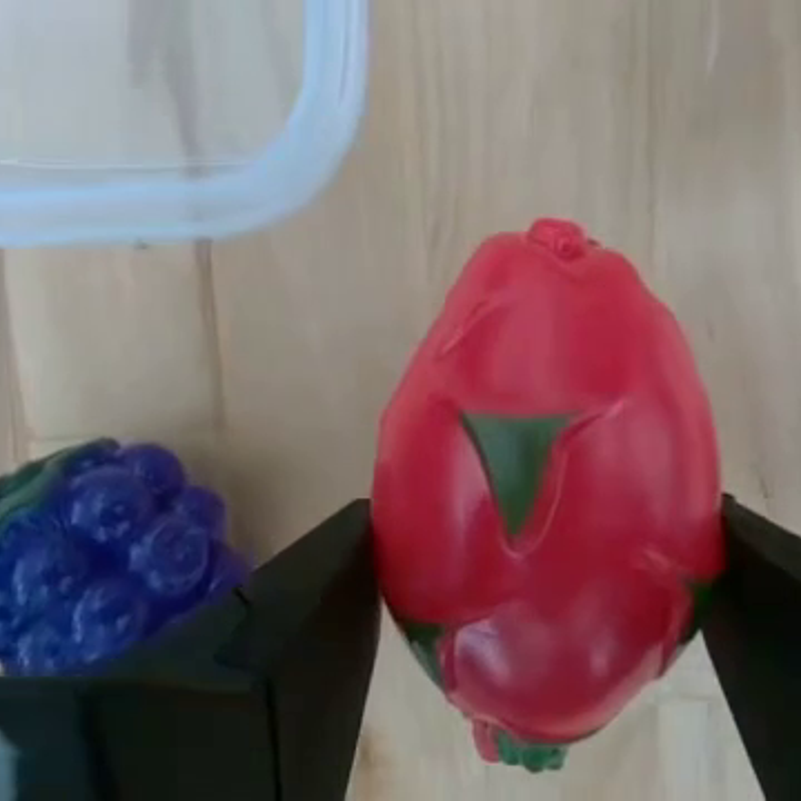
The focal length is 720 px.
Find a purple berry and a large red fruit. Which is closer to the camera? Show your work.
Purple berry: pixel (147, 459), depth: about 13.6 cm
Large red fruit: pixel (548, 546), depth: about 8.3 cm
Comparison: 8.3 < 13.6
Answer: large red fruit
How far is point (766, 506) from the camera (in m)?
0.154
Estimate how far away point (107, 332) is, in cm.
15.9
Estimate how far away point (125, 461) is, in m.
0.134
